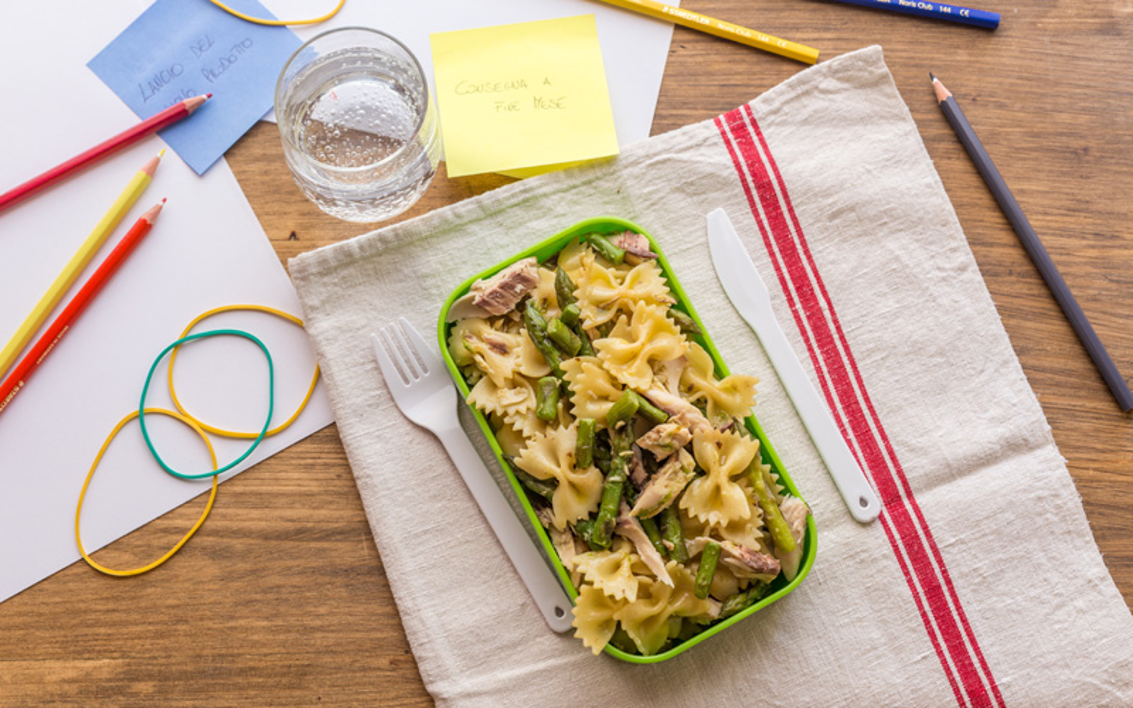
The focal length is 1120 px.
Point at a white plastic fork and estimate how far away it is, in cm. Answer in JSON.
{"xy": [443, 422], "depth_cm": 47.9}
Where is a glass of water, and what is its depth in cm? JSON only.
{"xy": [357, 123], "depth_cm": 49.3}
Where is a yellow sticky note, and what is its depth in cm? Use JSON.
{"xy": [523, 96], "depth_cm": 50.7}
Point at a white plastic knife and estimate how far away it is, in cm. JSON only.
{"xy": [788, 363], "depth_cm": 48.6}
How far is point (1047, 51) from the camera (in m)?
0.522
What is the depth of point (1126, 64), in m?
0.522
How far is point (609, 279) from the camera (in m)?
0.454
